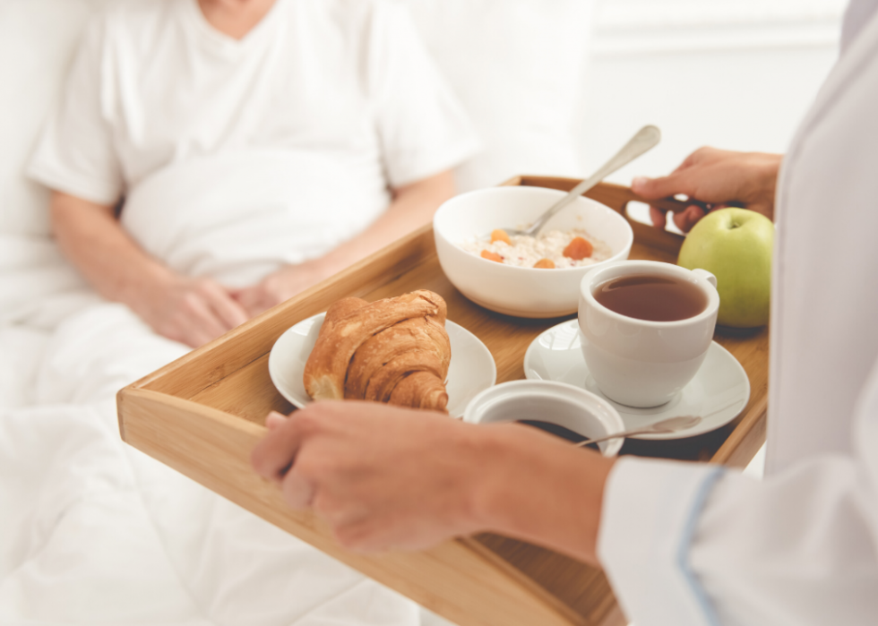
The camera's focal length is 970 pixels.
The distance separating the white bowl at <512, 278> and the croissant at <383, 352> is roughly 5.6 inches.
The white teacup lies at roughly 23.5 inches from the camera.
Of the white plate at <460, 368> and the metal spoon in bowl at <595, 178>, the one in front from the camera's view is the white plate.
